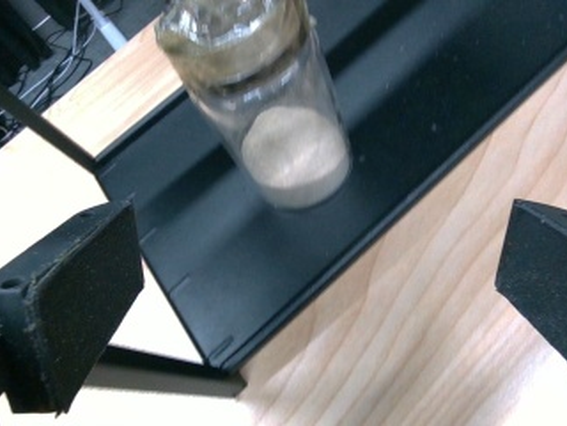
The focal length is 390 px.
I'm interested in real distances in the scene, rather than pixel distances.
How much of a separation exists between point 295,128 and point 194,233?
0.10 metres

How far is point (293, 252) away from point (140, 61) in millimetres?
273

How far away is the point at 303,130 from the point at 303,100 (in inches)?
0.56

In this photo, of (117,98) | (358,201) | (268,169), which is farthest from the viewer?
(117,98)

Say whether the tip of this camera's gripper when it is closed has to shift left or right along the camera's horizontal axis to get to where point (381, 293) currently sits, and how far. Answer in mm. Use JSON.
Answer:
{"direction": "right", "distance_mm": 38}

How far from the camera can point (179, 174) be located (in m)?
0.26

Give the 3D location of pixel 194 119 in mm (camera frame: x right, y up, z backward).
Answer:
(-66, 69, -285)

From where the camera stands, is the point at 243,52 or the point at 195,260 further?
the point at 195,260

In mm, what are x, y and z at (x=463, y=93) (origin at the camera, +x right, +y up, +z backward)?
(100, 67, -213)

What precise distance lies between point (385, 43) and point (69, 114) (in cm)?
29.6

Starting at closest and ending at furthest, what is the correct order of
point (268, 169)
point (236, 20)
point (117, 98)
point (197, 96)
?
point (236, 20)
point (197, 96)
point (268, 169)
point (117, 98)

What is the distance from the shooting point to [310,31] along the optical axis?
148 mm

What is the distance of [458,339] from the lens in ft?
0.56

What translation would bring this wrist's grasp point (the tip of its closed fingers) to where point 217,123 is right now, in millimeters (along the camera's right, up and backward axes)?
(-39, 45, -49)

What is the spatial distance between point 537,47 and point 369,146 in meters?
0.11

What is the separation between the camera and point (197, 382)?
0.16m

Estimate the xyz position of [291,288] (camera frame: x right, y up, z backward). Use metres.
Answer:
(0.004, -0.038, -0.196)

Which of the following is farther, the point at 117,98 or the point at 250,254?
the point at 117,98

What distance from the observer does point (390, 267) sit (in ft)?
0.64

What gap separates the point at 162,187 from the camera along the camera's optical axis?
262 mm

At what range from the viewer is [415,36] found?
24.5 cm

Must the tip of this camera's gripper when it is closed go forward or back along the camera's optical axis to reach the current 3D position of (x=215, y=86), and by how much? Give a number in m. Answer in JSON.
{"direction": "forward", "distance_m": 0.027}

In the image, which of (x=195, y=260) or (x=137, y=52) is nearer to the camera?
(x=195, y=260)

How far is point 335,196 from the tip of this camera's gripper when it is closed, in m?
0.10

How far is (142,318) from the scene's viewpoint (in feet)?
0.76

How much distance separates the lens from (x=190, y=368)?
0.505 feet

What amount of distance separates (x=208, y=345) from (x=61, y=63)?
214.4 cm
